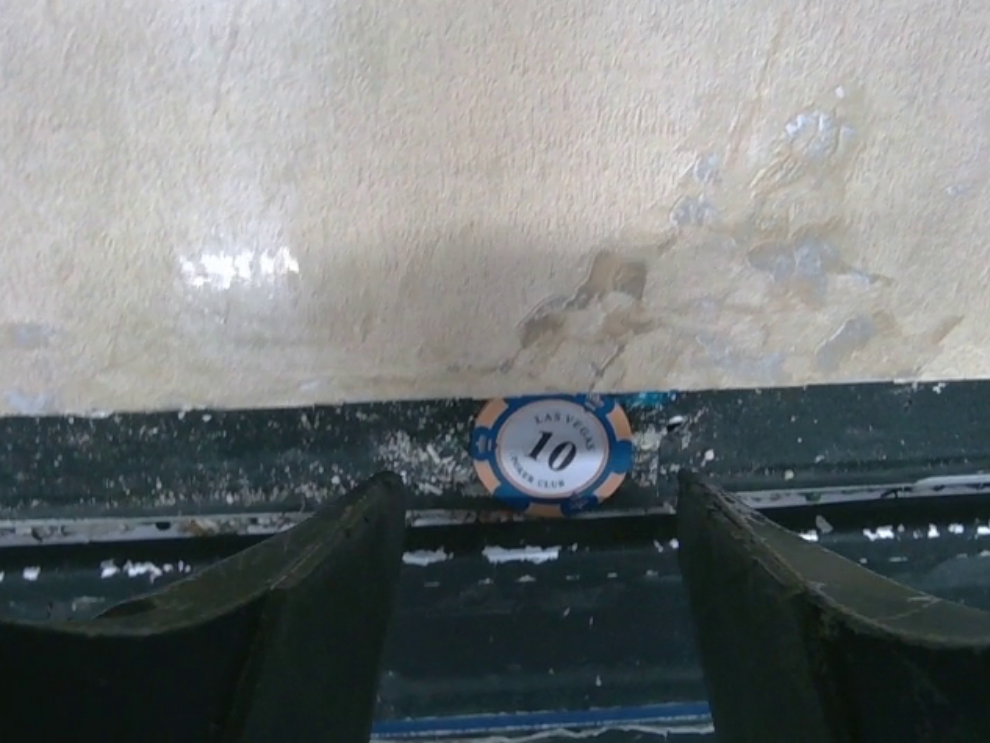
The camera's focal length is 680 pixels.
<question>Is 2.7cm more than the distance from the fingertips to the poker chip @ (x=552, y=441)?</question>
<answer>Yes.</answer>
